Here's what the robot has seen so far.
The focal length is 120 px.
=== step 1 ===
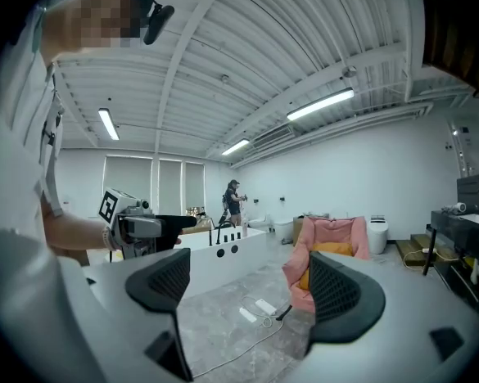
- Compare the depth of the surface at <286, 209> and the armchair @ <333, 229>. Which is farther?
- the surface at <286, 209>
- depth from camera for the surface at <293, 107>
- 6.8 ft
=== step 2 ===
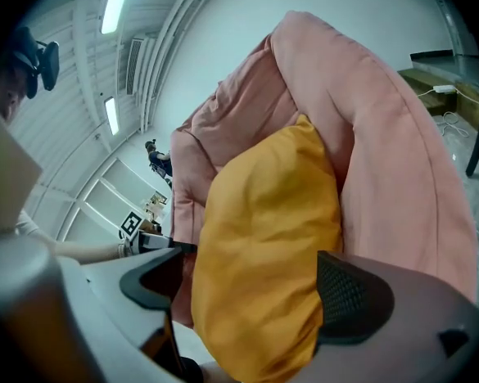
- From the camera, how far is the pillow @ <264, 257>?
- 0.5 ft
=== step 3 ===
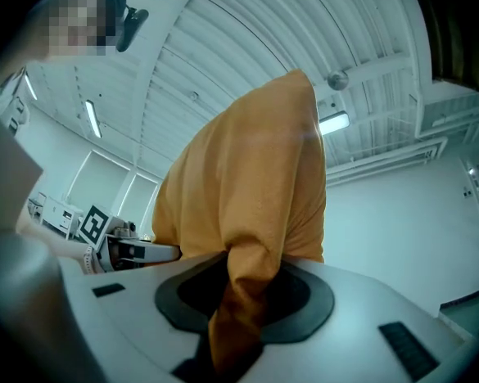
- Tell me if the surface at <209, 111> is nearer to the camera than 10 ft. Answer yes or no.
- yes
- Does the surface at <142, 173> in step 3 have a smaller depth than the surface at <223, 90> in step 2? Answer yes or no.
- no
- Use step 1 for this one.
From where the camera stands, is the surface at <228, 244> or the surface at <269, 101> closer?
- the surface at <228, 244>
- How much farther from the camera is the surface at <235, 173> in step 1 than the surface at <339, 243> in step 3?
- 12.9 ft
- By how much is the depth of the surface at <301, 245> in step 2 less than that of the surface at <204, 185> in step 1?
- 14.7 ft
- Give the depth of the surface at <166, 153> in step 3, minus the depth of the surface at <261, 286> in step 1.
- 4.8 ft
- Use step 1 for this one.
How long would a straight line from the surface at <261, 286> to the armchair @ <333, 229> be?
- 3.5 ft
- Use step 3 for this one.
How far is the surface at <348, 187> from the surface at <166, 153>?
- 12.9 ft
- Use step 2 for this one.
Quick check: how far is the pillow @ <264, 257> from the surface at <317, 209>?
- 0.3 ft
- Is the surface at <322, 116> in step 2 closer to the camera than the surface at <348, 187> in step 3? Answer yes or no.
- yes
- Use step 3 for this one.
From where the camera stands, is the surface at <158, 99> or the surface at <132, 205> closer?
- the surface at <158, 99>
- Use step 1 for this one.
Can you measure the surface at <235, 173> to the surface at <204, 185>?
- 5.0 ft
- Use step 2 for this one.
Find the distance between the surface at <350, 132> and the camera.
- 0.4 ft
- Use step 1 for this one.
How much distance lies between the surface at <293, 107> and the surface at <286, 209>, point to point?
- 8.7 ft
